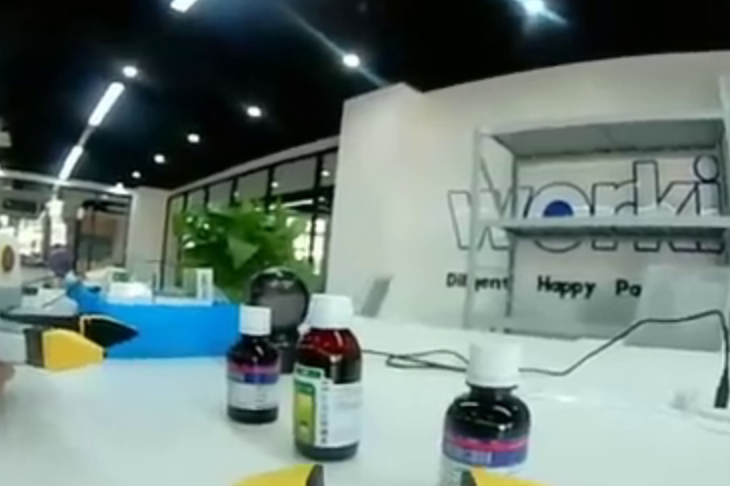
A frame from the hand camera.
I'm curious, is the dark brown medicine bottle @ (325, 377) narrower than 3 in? yes
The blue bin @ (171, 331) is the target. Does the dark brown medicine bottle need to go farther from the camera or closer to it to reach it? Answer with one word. farther
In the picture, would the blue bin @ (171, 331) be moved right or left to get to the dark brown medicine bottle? right
